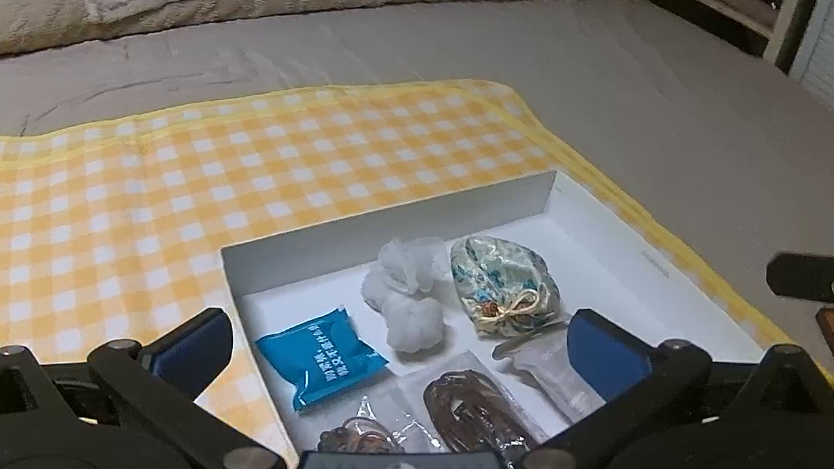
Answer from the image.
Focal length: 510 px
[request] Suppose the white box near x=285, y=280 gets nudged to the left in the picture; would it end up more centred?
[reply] no
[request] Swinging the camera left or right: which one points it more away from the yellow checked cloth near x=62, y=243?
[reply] right
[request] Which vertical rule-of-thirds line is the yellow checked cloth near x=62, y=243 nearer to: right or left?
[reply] left
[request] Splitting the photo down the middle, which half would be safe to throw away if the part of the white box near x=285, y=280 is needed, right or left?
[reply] right
